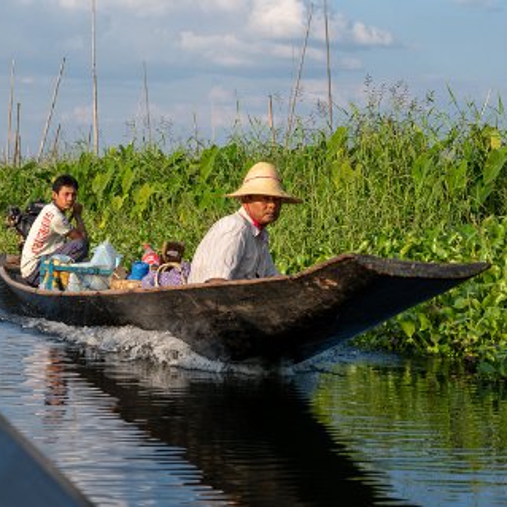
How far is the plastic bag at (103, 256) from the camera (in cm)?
1008.6
